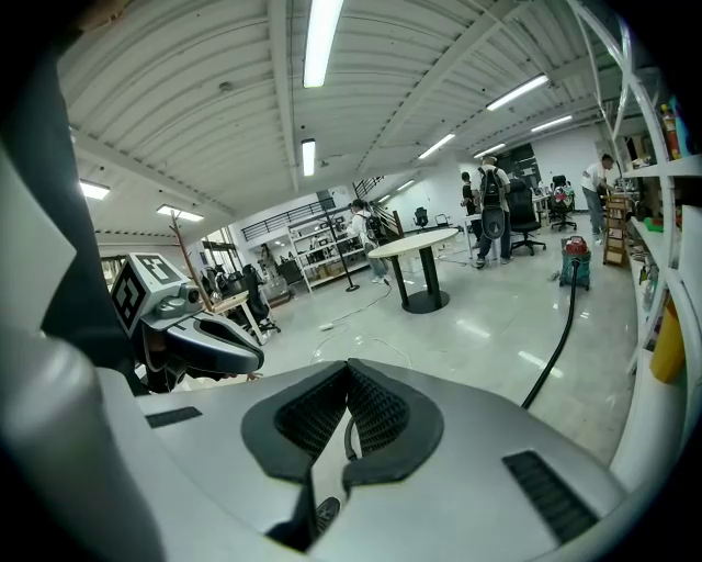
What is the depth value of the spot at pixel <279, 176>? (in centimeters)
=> I'd estimate 336cm.
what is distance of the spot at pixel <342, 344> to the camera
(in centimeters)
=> I'd say 167cm.
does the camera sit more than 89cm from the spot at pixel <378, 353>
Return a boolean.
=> true
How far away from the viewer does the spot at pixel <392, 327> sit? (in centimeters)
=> It's roughly 165cm from the lens.
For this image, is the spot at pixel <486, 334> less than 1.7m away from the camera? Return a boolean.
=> true
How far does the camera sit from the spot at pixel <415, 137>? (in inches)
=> Its depth is about 127in.
